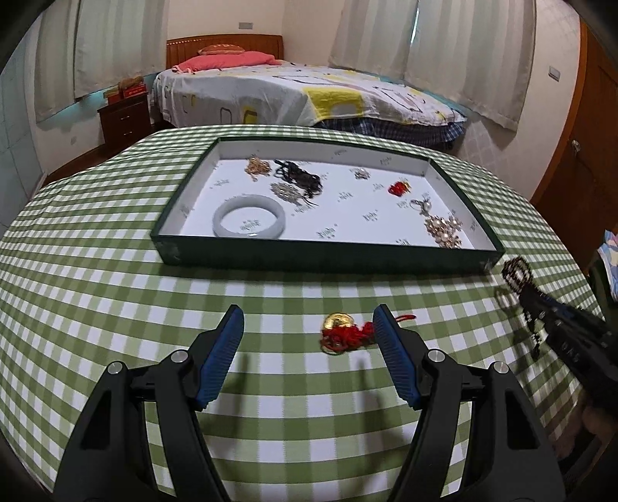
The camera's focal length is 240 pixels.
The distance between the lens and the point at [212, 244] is 159 mm.
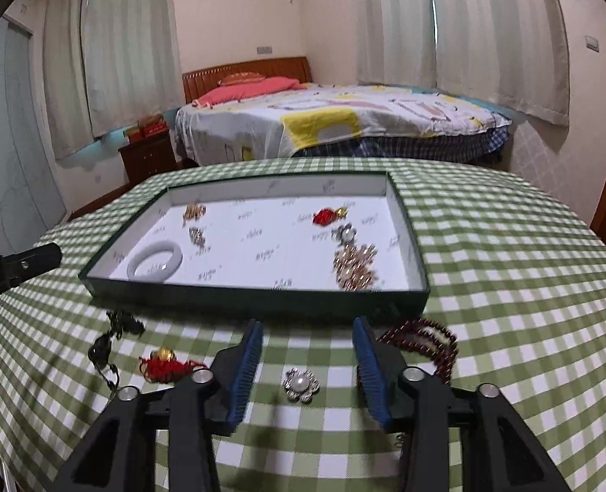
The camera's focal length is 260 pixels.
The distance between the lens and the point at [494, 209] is 290 mm.
